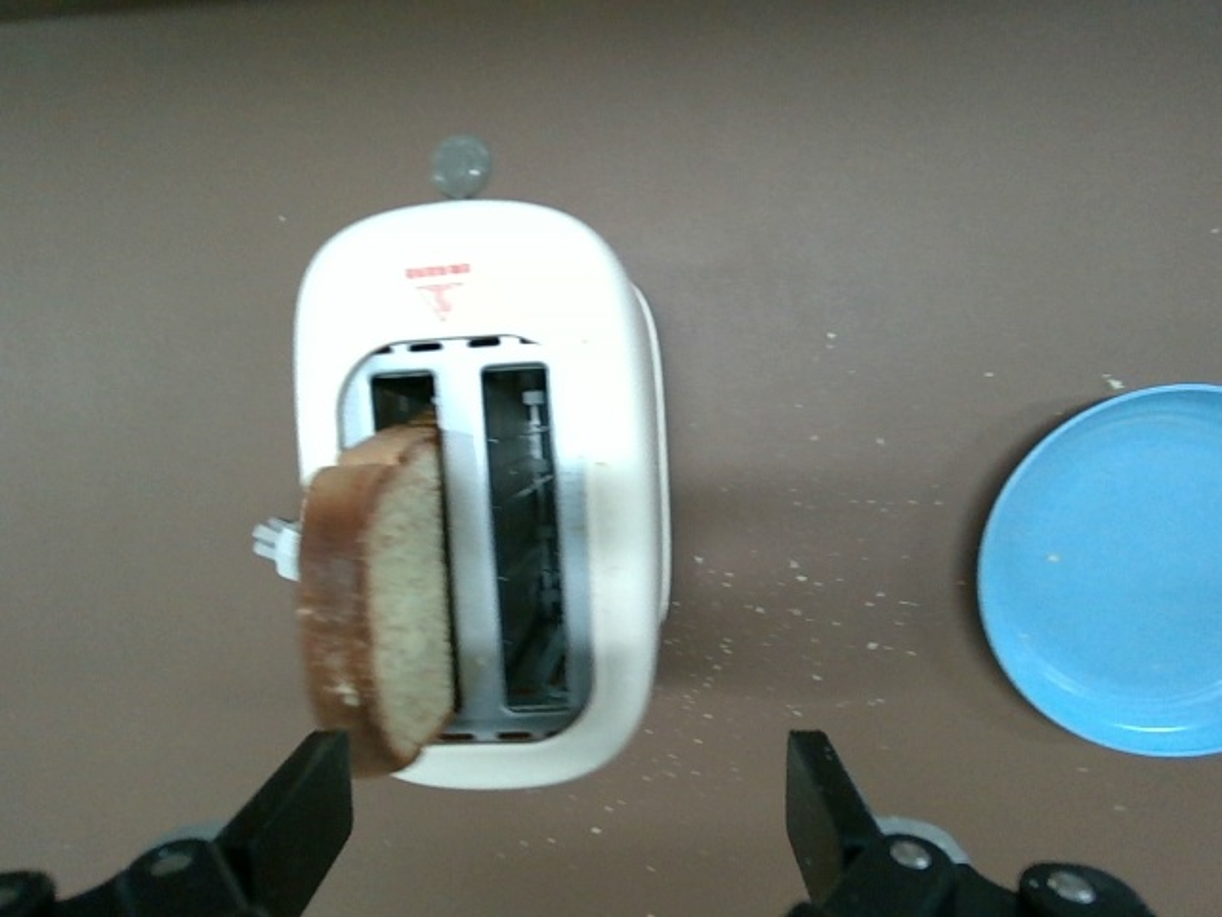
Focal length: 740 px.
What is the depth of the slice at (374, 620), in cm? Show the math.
Actual size ≈ 10.0 cm
Opposite edges: (363, 443), (384, 773)
Size in the image = √((384 − 363)² + (773 − 443)²) = 331 px
Distance = focal length × actual size ÷ size in the image = 740 × 10.0 ÷ 331 = 22.4 cm
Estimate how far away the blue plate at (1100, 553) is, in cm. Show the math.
Actual size ≈ 18.3 cm
Opposite edges: (1100, 404), (1100, 744)
Size in the image = 744 − 404 = 340 px
Distance = focal length × actual size ÷ size in the image = 740 × 18.3 ÷ 340 = 39.8 cm
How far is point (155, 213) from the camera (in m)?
0.431
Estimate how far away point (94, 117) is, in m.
0.428
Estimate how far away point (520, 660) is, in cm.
28.9
